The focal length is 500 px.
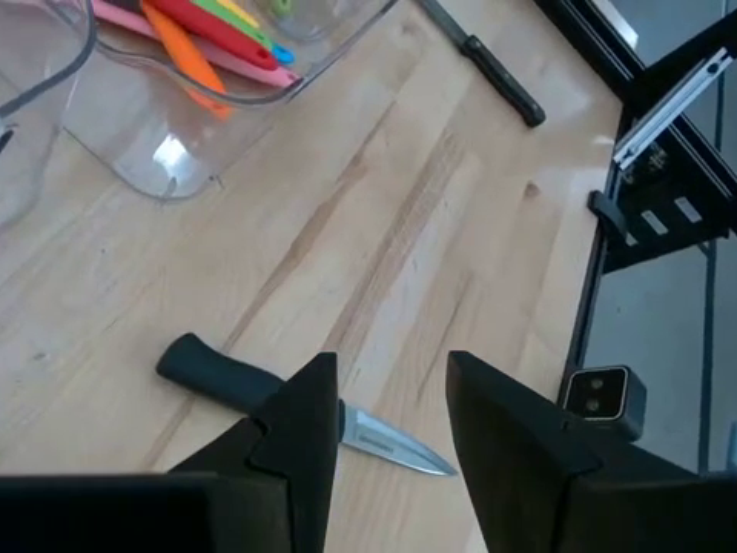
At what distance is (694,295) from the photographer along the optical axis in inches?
97.37

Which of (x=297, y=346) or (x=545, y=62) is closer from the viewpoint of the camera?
(x=297, y=346)

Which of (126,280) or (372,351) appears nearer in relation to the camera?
(126,280)

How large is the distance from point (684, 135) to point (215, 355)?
691 mm

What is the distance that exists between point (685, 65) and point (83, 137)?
2.023 feet

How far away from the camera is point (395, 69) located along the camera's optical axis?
399 mm

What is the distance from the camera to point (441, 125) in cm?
40.9

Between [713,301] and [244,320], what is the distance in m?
2.918

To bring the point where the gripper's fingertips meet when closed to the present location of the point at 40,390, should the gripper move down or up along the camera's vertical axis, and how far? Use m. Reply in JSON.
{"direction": "down", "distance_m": 0.027}

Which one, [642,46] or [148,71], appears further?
[642,46]

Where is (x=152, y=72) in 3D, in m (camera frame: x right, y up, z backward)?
(-0.121, 0.114, -0.273)

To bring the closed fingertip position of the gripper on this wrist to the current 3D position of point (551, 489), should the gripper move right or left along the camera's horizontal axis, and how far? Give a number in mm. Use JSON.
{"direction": "right", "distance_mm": 19}

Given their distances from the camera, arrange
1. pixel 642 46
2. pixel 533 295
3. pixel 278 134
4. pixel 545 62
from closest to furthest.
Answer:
pixel 278 134 → pixel 533 295 → pixel 545 62 → pixel 642 46

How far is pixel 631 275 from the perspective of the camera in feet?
7.226

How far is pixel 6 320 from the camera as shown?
199 mm

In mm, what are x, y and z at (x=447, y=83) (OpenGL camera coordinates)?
(67, 165, -432)

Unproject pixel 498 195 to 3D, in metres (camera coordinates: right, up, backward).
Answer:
(0.108, 0.067, -0.422)

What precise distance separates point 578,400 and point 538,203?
17.6cm

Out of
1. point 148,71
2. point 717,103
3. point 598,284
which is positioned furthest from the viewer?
point 717,103

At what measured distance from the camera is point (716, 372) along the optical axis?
2.348 m

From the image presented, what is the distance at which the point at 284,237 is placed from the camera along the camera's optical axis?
29.0cm

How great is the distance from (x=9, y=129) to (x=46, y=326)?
0.314 ft

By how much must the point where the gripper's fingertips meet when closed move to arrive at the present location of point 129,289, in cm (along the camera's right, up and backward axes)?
(-11.9, 1.4, -12.1)

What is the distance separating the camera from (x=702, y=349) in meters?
2.346

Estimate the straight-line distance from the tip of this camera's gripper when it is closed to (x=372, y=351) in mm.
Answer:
191

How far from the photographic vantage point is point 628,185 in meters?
0.695

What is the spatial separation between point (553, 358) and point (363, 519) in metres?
0.206
